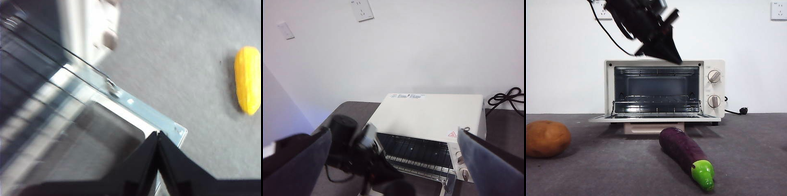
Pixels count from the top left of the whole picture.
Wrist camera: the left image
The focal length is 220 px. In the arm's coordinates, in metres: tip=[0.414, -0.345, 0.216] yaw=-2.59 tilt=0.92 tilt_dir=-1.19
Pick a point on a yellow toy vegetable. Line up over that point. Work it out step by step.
Yellow toy vegetable: at (248, 79)
Where the gripper would land: (126, 192)
Error right in the picture ≈ 0.194 m
Error up in the picture ≈ 0.179 m
Picture right, in the arm's axes = (cos(yaw), sin(yaw)) = (cos(-2.59), sin(-2.59)) = (-0.852, -0.524)
Picture up, in the arm's axes = (-sin(yaw), cos(yaw)) = (0.524, -0.852)
Move = error right × picture right + error up × picture up = 0.194 × (-0.852, -0.524) + 0.179 × (0.524, -0.852) = (-0.071, -0.254) m
Target = tip + move = (0.414, -0.345) + (-0.071, -0.254) = (0.343, -0.599) m
Distance to move = √((-0.071)² + (-0.254)²) = 0.264 m
Lined up before moving (within 0.02 m)? 0.264 ≥ 0.02, so no
